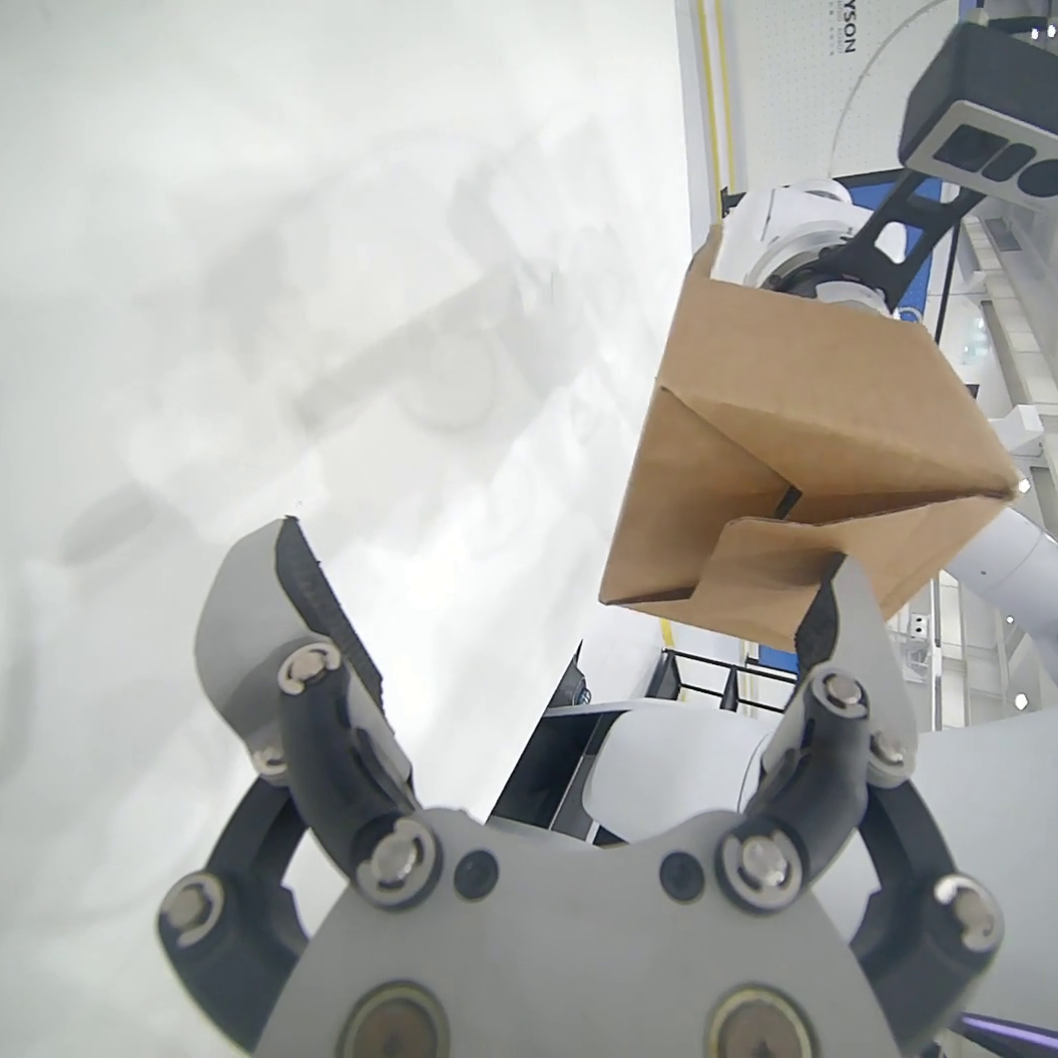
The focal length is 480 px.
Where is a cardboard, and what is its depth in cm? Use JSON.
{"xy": [775, 395], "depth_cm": 10.6}
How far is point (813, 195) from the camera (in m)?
0.289
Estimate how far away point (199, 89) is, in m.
0.141
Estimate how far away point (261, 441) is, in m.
0.182
